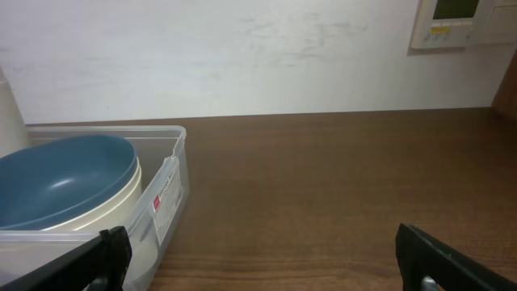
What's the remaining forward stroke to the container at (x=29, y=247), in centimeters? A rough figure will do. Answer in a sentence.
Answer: The forward offset of the container at (x=29, y=247) from the gripper's fingertips along the approach axis is 7 cm.
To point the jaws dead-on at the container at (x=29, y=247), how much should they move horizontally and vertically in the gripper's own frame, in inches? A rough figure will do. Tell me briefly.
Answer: Move 7 in left and 3 in down.
